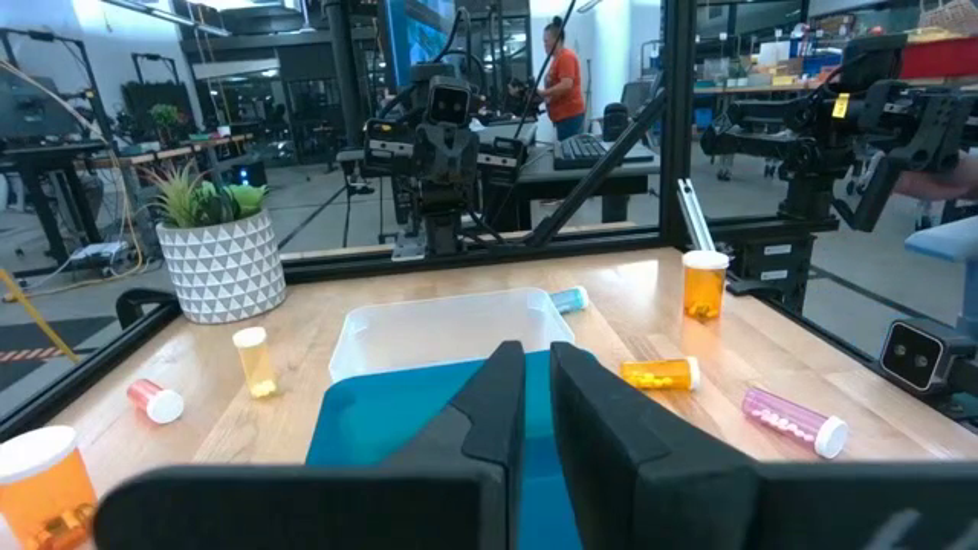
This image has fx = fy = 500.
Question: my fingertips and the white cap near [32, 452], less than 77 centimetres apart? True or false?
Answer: True

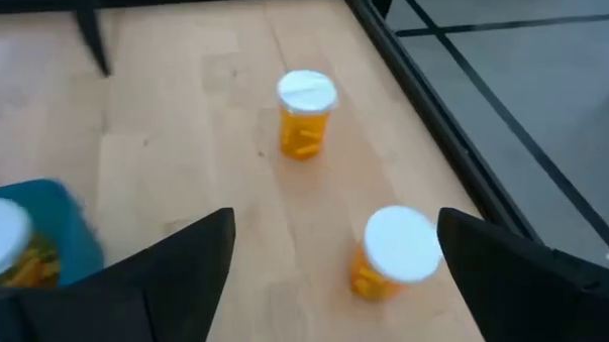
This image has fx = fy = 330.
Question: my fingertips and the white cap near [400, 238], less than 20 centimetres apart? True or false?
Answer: True

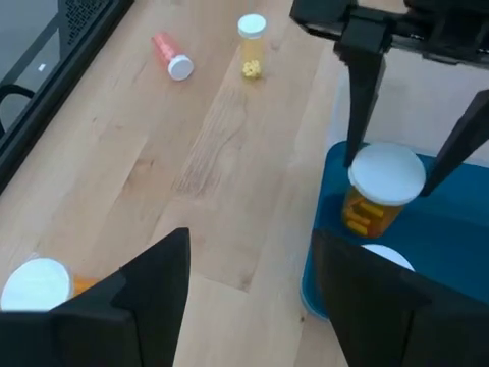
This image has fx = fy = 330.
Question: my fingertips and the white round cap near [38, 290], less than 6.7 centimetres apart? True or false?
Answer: False

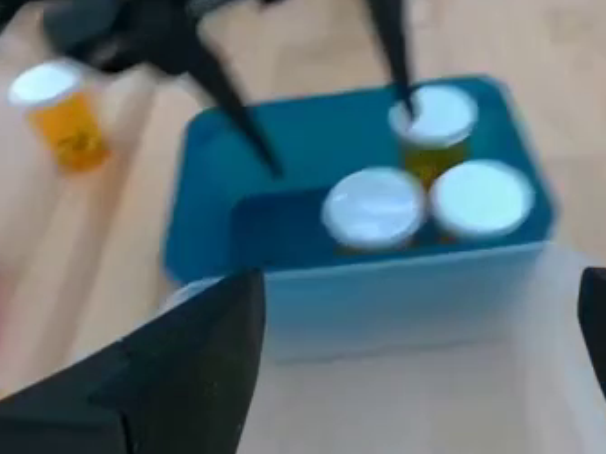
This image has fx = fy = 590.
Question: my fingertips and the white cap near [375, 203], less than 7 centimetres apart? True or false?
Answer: False

